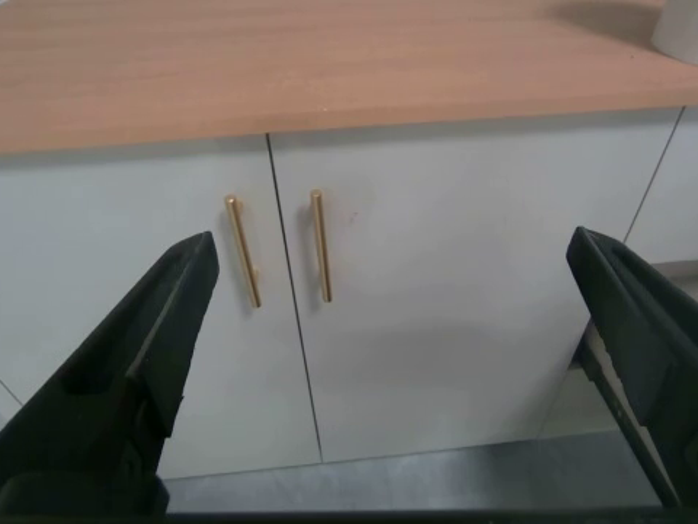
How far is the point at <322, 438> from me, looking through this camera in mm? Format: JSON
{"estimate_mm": 793}
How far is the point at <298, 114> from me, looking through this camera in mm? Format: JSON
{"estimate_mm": 383}
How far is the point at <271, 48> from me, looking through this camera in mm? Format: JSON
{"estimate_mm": 516}
